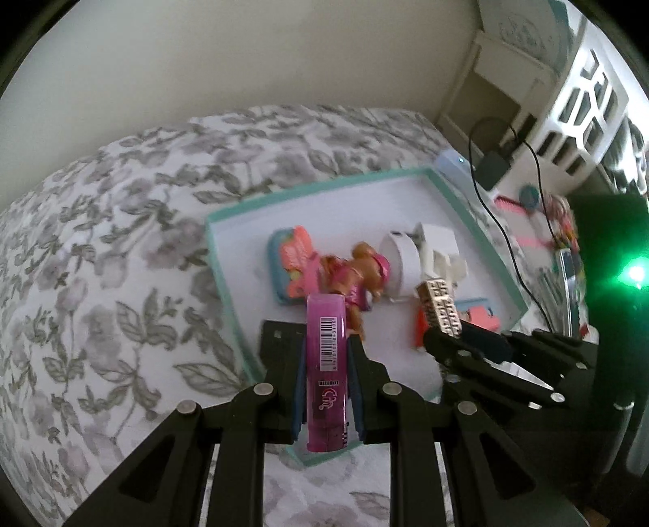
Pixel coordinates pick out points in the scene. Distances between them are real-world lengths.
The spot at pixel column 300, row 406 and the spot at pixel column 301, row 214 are 218mm apart.
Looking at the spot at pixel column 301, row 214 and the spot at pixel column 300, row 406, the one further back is the spot at pixel column 301, row 214.
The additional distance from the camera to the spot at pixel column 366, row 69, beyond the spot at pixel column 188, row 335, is 185mm.
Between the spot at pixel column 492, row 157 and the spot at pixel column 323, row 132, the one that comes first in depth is the spot at pixel column 492, row 157.
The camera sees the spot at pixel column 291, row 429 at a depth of 68mm.
